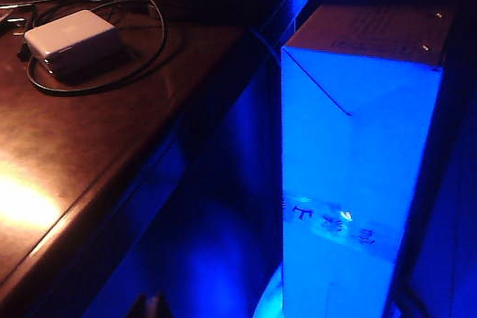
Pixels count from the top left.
### Which way, and how far, should the hand shift sideways to be centered on the blue-lit carton at 358,170, in mm? No need to be exact. Digits only. Positive means left.
-151

### how far is the blue-lit carton at 358,170 in front of gripper along the direction its pointing
[mm] No need to be exact. Digits only.
236

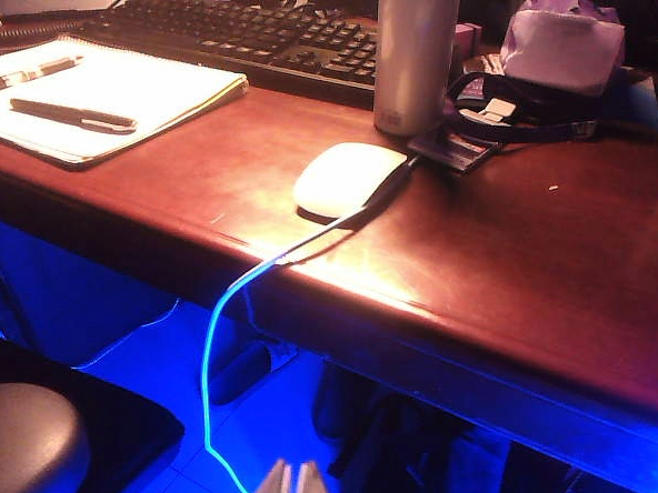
### Which way, and how far, should the hand shift sideways to be centered on the metal bottle, in mm? No need to be exact. Digits only. Positive means left.
-65

### how far is the metal bottle in front of gripper along the direction its pointing
[mm] No need to be exact. Digits only.
390

